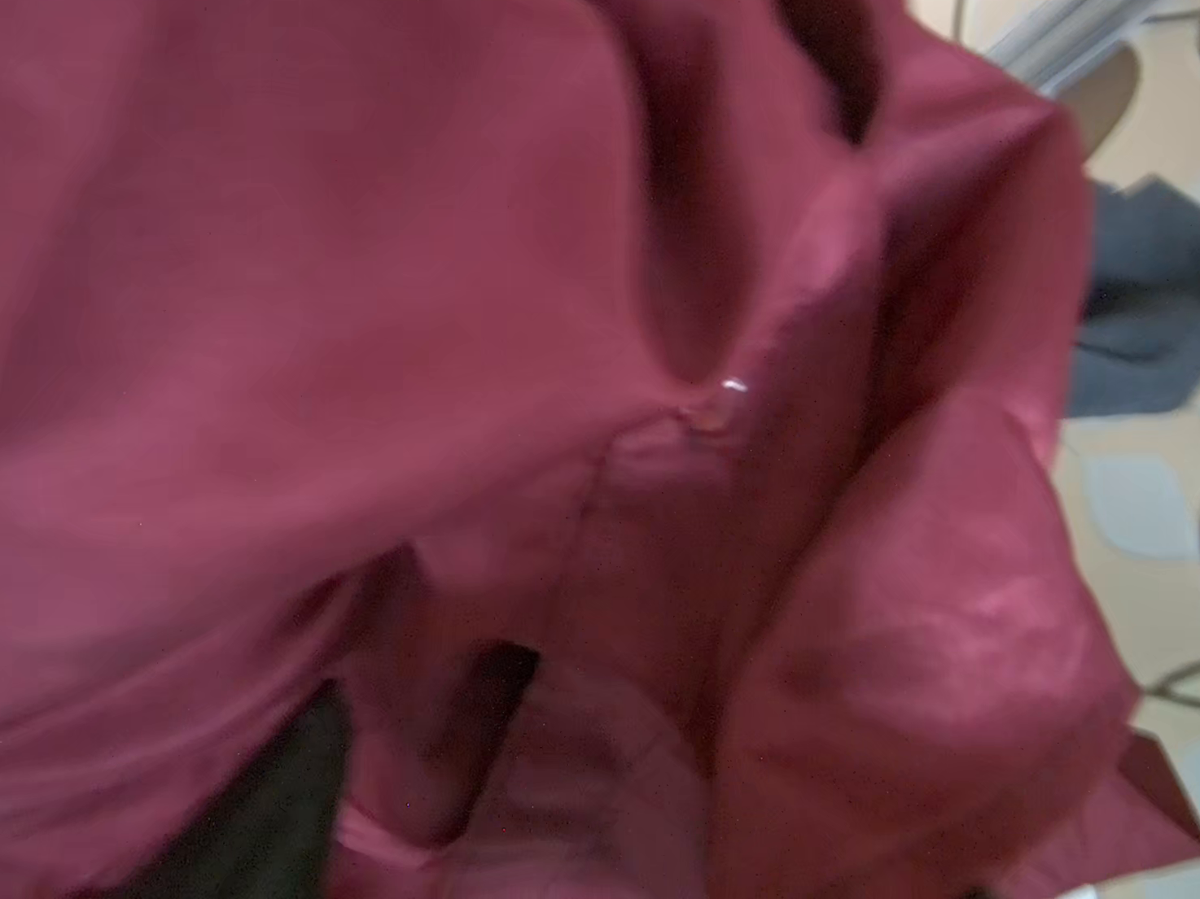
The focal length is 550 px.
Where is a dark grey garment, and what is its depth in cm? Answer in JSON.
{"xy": [1171, 277], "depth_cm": 17.0}
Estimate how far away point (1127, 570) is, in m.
0.34
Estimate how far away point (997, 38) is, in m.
0.40
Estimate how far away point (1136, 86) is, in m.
0.36
